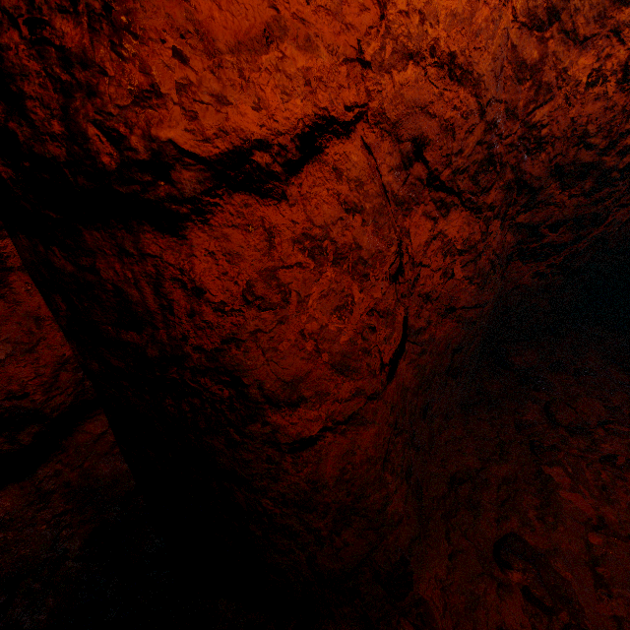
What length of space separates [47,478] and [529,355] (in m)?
3.26

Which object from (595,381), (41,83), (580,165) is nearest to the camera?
(41,83)

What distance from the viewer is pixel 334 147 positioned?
127 centimetres

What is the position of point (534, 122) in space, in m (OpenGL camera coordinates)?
(1.36, 1.20, -1.96)

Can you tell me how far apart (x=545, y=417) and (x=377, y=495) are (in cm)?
159

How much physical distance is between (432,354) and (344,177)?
133cm

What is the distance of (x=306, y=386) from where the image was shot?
1311mm

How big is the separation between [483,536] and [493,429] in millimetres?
816

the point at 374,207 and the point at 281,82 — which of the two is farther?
the point at 374,207

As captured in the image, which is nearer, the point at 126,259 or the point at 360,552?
the point at 126,259

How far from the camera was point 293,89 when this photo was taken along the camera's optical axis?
112cm

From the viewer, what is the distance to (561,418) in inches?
83.4

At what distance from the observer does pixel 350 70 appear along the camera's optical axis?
1.24m

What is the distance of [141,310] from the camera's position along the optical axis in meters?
1.12

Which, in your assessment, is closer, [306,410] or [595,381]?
[306,410]

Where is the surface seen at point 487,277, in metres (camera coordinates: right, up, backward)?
(1.28, 0.28, -2.33)

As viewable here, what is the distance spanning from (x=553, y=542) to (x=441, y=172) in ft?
6.43

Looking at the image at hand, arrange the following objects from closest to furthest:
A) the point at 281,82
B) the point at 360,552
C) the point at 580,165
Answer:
the point at 281,82 → the point at 360,552 → the point at 580,165

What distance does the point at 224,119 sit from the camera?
1.00m

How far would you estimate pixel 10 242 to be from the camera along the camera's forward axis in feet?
3.37

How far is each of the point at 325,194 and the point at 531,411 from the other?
221 centimetres

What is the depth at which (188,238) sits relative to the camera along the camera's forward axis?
1.03m

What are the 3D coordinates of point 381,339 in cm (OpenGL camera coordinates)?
(34, -12, -161)
